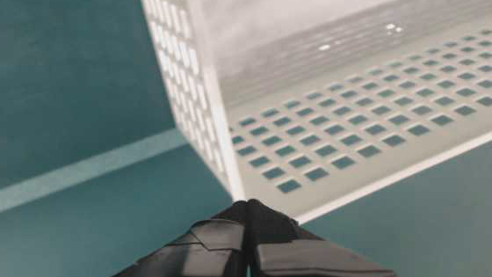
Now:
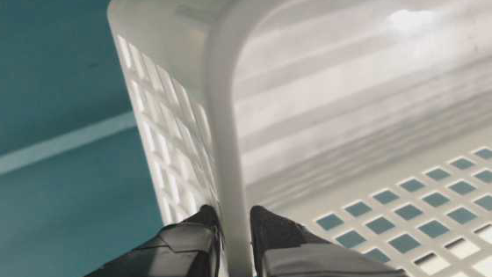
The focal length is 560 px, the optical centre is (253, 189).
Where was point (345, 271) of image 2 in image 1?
on the gripper
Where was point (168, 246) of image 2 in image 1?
on the gripper
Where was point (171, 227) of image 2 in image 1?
on the gripper
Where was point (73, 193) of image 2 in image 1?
hidden
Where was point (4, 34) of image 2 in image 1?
out of view
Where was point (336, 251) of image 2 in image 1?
on the gripper
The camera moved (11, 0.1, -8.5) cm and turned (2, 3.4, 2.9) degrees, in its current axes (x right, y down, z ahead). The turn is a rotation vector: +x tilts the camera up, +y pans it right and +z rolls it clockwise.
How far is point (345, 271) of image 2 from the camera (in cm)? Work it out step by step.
In image 1: it moves with the camera, so can't triangulate
Estimated depth ≈ 10.0 cm
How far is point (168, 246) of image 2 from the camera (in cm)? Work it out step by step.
In image 1: it moves with the camera, so can't triangulate
Estimated depth ≈ 11.6 cm
